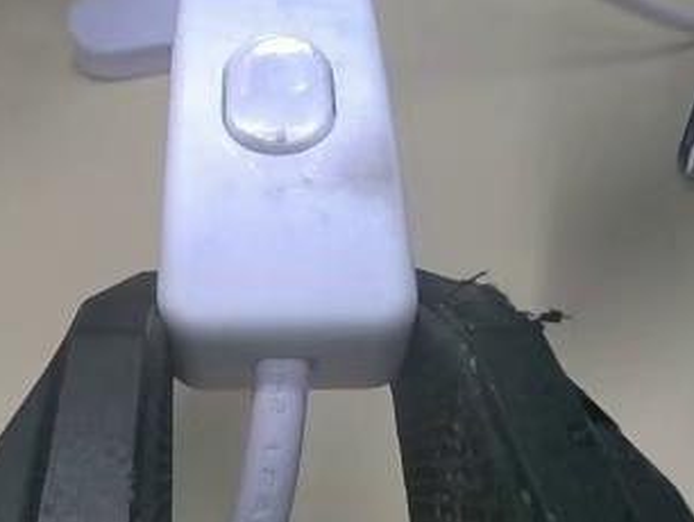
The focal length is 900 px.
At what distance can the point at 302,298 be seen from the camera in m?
0.084

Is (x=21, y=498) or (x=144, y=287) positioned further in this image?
(x=144, y=287)

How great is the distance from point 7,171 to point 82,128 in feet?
0.085

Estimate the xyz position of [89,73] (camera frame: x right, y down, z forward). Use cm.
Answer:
(-8.0, -5.8, 26.8)

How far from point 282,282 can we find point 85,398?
0.077 feet

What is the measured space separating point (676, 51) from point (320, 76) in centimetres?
20.6

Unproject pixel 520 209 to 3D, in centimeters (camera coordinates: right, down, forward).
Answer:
(4.0, -1.2, 22.1)

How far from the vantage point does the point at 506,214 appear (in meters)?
0.220

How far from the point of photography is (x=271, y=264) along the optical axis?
0.086 meters

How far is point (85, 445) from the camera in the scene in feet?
0.213

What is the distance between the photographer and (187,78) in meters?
0.098

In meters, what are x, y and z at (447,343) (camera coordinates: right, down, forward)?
(0.008, 0.007, 0.078)

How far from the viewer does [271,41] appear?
0.319 ft

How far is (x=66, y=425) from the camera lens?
6.6cm

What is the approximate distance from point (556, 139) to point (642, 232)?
0.038 meters

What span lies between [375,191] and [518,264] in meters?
0.122

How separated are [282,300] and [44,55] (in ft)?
0.736

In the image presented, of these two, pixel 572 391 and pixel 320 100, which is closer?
pixel 572 391

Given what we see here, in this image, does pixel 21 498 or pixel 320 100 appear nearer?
pixel 21 498

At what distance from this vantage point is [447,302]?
0.084 meters

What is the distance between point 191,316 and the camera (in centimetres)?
8.3
